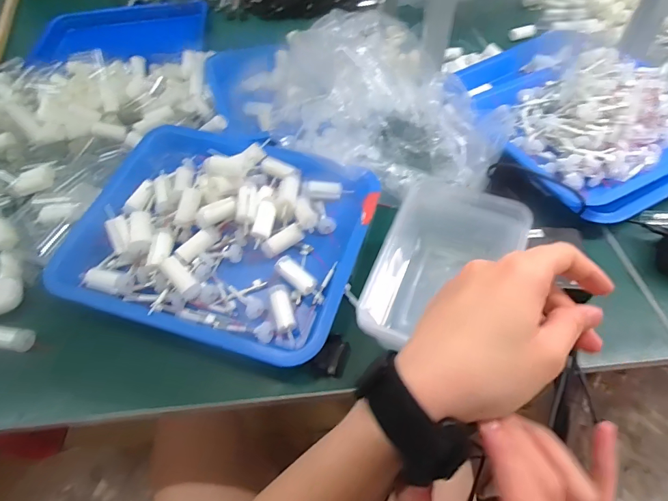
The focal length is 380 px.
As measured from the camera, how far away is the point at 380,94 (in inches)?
20.62

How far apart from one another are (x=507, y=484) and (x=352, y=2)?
954mm

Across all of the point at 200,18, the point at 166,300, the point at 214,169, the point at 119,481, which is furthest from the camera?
the point at 200,18

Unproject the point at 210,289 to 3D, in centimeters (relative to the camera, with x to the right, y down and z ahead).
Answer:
(-13.4, 4.3, 41.6)

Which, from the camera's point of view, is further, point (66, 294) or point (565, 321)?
point (66, 294)

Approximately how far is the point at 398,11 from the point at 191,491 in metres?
0.937

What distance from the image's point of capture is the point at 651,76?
483 millimetres

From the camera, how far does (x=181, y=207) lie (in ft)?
1.474

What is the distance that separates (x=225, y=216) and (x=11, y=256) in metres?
0.260

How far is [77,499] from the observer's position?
0.706 metres

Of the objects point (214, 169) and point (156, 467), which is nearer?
point (214, 169)

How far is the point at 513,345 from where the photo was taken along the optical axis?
168 millimetres

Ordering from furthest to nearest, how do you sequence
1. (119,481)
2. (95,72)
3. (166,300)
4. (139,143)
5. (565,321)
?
(119,481) → (95,72) → (139,143) → (166,300) → (565,321)

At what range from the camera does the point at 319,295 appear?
0.410m

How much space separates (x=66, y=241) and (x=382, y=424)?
0.448 metres

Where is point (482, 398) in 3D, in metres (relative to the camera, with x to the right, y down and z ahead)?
(0.064, 0.064, 0.164)

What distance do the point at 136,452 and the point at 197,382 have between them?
11.19 inches

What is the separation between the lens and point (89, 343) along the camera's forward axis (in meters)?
0.482

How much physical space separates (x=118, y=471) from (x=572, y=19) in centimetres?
120.6

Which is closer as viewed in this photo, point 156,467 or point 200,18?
point 156,467

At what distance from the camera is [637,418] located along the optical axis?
761 mm

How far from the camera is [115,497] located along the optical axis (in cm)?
66.8

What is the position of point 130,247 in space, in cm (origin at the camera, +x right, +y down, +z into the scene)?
(-22.9, -0.3, 42.9)
